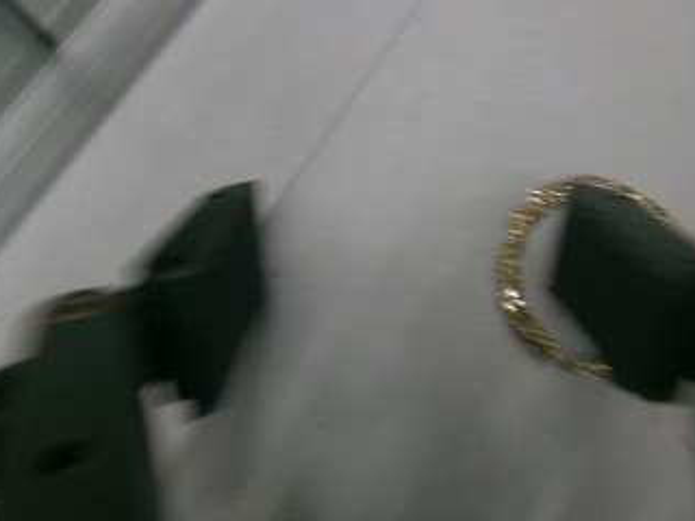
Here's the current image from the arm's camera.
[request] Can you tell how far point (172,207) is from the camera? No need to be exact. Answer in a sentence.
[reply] Looking through the camera, point (172,207) is about 4 inches away.
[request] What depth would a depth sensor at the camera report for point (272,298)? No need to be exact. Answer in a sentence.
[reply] From the viewpoint of this photo, point (272,298) is 4 inches away.
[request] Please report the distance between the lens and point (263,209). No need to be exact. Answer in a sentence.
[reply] Point (263,209) is at a depth of 4 inches.
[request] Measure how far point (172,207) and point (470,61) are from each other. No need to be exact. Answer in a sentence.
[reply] As the crow flies, point (172,207) to point (470,61) is 3 inches.
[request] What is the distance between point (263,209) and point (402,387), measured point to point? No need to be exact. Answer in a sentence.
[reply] Taking depth into account, point (263,209) and point (402,387) are 2 inches apart.
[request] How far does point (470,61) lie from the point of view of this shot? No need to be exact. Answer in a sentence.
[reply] In this image, the depth of point (470,61) is roughly 4 inches.
